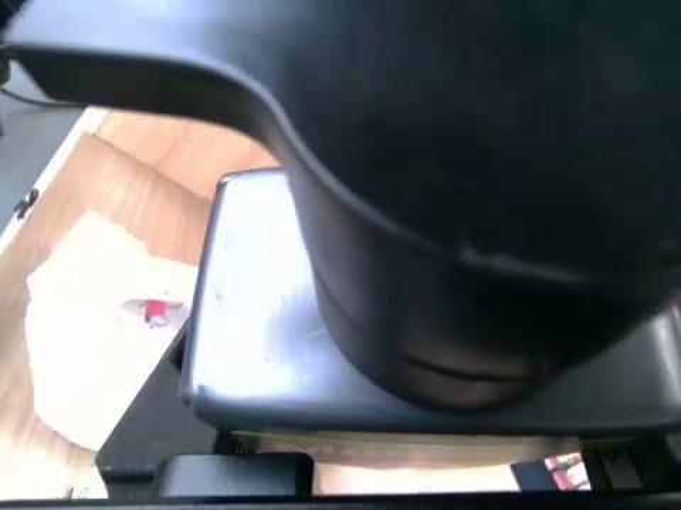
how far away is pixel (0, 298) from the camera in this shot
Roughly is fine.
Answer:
21 in.
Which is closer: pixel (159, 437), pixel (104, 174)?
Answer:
Pixel (159, 437).
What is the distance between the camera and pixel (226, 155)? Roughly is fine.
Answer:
36 in.
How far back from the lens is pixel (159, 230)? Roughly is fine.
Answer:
31 in.
